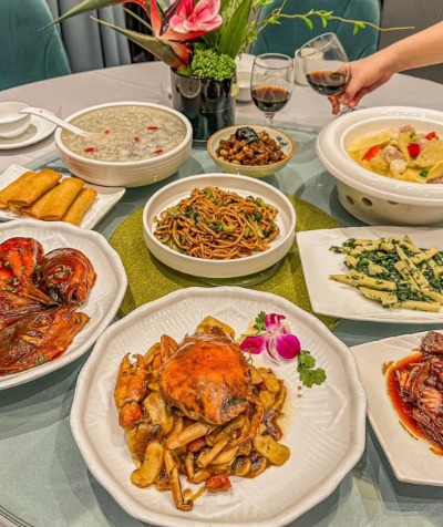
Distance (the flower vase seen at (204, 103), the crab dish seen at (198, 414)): 69 centimeters
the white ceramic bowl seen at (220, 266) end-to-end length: 24 centimeters
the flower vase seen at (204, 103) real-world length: 15 centimeters
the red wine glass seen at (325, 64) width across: 9 centimeters
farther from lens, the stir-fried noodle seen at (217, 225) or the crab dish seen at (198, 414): the stir-fried noodle
